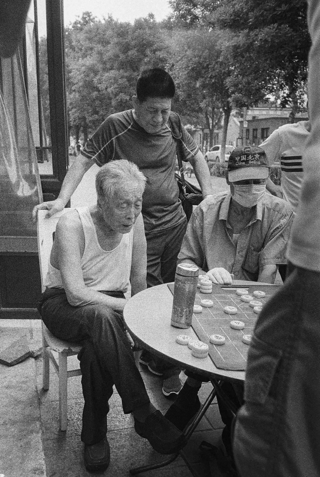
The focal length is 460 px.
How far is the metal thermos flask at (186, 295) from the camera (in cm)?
170.8
